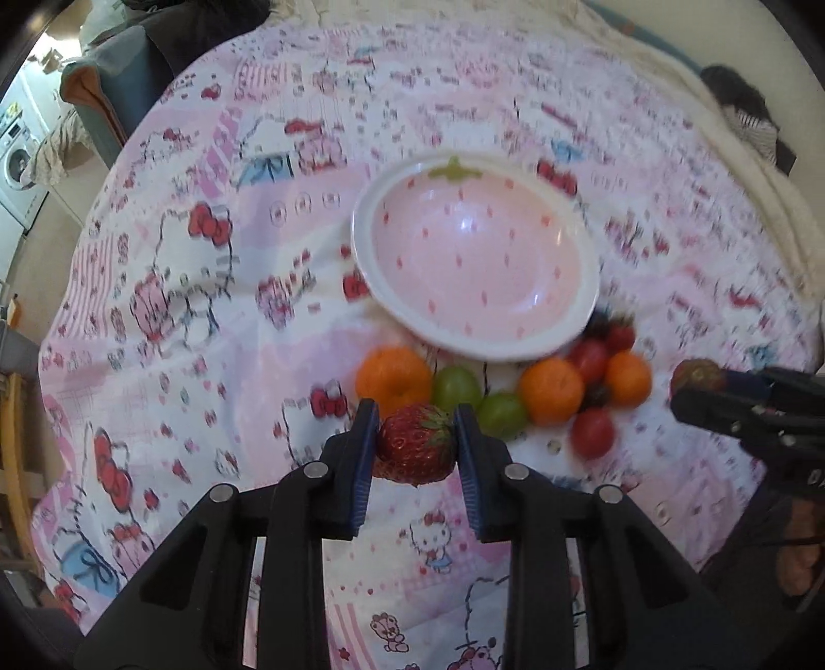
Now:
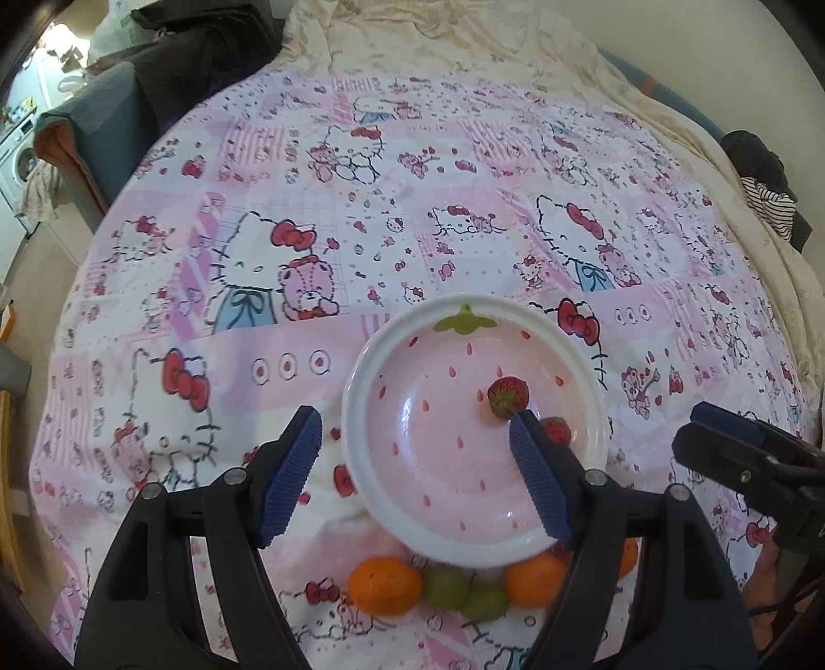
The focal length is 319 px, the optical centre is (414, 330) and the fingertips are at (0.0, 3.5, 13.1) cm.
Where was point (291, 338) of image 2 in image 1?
[305, 186]
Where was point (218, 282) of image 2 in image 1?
[240, 160]
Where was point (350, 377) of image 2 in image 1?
[356, 204]
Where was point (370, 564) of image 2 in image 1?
[378, 348]
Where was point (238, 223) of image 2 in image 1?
[255, 123]
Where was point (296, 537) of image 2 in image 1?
[304, 339]
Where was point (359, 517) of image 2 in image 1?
[367, 316]
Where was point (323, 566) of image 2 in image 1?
[330, 365]
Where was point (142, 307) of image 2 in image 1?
[171, 183]
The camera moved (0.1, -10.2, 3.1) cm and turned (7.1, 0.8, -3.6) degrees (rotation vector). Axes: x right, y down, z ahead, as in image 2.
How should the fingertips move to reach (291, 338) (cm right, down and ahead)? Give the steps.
Same point in image 1: (305, 186)
Lens distortion: too large to triangulate
Depth by eye ~ 21.4 cm
Right of the camera ~ -8.7 cm
Down from the camera ~ 0.6 cm
Offset = (right, down, depth) - fingertips = (-8.7, 0.6, 21.4) - (0.0, 3.5, 13.1) = (-8.7, -2.9, 8.3) cm
Between the fingers? no
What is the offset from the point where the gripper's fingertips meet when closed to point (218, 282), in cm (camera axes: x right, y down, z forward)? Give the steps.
Same point in image 1: (240, 160)
Lens distortion: too large to triangulate
Depth by eye ~ 22.2 cm
Right of the camera ~ -16.0 cm
Down from the camera ~ -3.9 cm
Offset = (right, down, depth) - fingertips = (-16.0, -3.9, 22.2) - (0.0, 3.5, 13.1) = (-16.0, -7.4, 9.1) cm
Between the fingers? no
